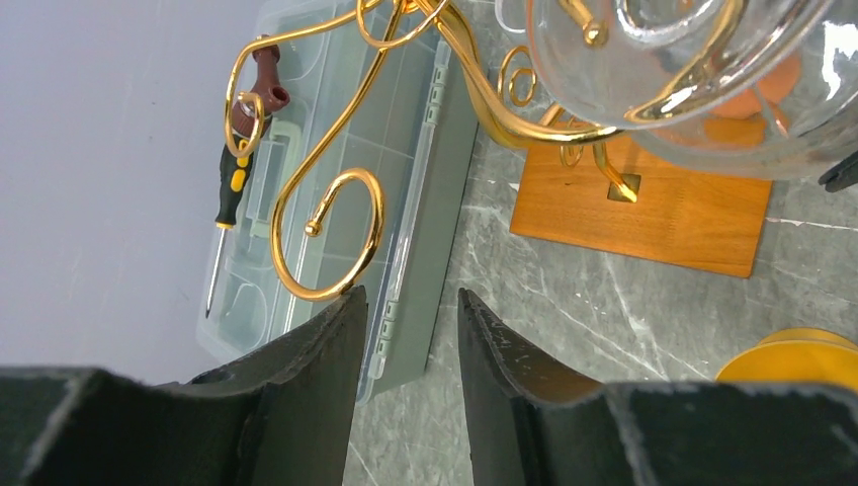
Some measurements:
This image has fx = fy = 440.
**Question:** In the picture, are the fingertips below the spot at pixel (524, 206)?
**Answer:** yes

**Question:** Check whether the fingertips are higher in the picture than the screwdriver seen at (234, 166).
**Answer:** no

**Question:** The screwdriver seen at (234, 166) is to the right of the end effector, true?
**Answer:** no

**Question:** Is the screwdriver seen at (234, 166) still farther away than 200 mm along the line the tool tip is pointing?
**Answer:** yes

